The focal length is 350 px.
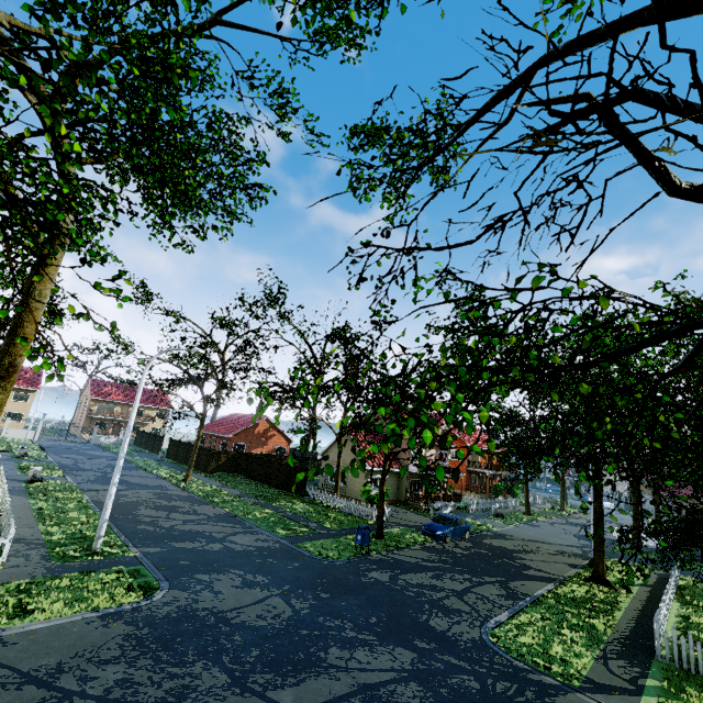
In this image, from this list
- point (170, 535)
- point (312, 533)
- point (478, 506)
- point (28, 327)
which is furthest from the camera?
point (478, 506)

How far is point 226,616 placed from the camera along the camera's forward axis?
10727 millimetres

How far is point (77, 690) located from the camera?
7246mm

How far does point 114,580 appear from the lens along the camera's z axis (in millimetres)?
11891

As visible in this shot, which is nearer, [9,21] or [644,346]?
[644,346]

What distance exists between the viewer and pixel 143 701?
7199 millimetres

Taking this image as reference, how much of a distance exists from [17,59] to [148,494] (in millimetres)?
26311

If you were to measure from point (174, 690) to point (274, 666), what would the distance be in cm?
231

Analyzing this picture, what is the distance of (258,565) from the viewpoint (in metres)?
15.0

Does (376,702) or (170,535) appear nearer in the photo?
(376,702)

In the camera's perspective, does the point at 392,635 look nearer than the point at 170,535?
Yes

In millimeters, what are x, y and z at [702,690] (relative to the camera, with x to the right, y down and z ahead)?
(9899, 9558, 9914)

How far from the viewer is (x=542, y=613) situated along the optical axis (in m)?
13.9

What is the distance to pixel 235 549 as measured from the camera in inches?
648

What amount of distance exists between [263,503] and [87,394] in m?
54.7

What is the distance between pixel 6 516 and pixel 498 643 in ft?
63.8

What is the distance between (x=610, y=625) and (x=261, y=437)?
44.1m

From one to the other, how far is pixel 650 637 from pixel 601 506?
7182mm

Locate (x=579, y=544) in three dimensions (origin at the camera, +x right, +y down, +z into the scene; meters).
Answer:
(18.17, 15.36, 28.02)

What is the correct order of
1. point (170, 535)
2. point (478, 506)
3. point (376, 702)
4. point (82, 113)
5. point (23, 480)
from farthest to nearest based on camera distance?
point (478, 506), point (23, 480), point (170, 535), point (376, 702), point (82, 113)

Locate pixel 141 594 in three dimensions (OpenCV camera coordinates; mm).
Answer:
(-6714, 7765, 11219)

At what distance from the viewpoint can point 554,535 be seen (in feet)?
98.8

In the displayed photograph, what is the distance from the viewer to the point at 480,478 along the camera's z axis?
50781mm
